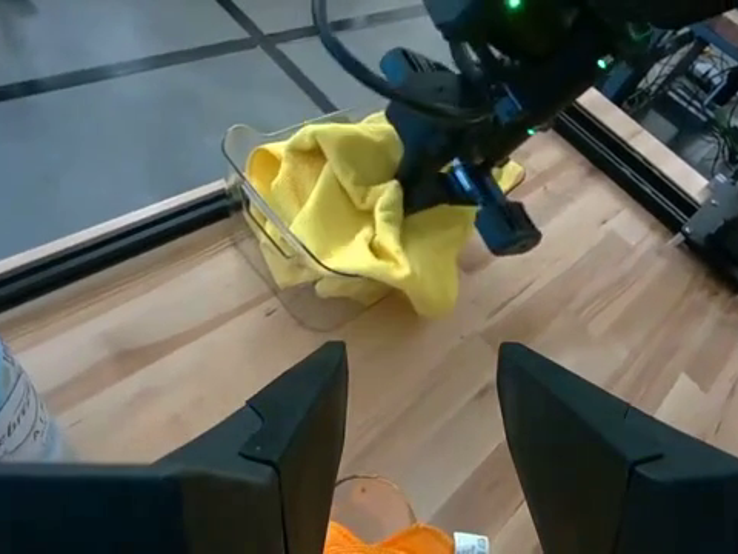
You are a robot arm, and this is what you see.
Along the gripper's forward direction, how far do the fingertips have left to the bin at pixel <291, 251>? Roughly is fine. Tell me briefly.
317 millimetres more.
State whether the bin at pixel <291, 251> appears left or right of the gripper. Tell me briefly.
For the bin at pixel <291, 251>, it's left.
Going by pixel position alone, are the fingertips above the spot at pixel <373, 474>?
Yes.
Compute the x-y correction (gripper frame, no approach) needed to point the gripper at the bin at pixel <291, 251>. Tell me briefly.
The gripper should go 91 millimetres left and 67 millimetres down.
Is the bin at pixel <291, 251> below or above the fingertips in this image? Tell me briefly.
The bin at pixel <291, 251> appears above the fingertips in the image.
